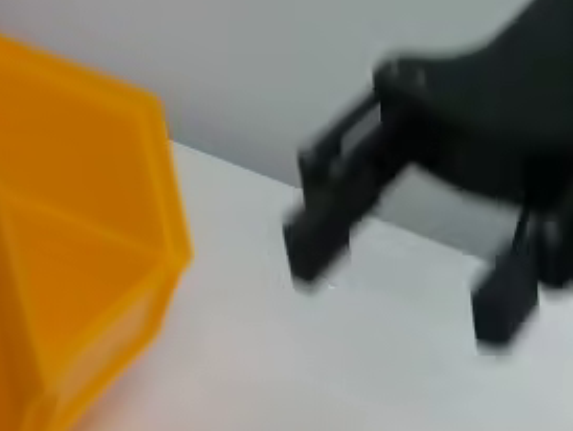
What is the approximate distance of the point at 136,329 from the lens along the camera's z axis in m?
0.524

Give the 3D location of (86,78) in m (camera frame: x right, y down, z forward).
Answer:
(-0.081, -0.056, 0.531)

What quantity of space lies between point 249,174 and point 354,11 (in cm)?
13.1

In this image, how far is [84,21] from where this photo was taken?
35.25 inches

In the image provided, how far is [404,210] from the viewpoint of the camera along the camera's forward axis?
89.5cm

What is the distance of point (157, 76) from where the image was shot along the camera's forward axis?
0.898 m

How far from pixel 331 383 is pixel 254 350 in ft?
0.134

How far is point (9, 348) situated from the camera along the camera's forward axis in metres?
0.419

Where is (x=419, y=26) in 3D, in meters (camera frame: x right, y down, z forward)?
(0.089, -0.128, 0.852)

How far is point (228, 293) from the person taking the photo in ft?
2.214

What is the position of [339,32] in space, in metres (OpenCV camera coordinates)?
(0.036, -0.125, 0.863)

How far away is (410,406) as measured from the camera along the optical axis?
61.9cm

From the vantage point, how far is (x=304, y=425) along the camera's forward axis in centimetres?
57.3

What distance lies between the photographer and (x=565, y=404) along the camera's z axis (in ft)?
2.214
